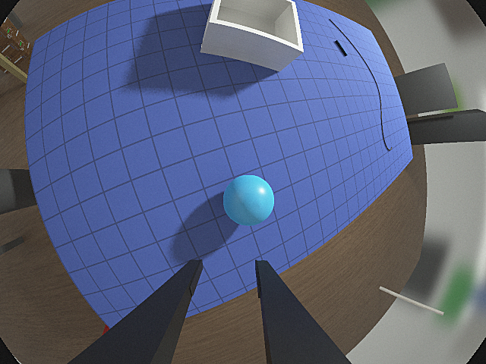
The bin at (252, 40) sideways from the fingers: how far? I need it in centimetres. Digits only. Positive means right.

2

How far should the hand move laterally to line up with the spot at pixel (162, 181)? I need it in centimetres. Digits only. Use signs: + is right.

-8

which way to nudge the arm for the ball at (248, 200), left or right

right

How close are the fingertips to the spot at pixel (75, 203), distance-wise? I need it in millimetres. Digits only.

203

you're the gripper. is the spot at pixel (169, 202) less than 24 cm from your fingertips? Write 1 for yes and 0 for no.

1

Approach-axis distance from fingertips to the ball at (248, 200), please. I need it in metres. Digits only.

0.07

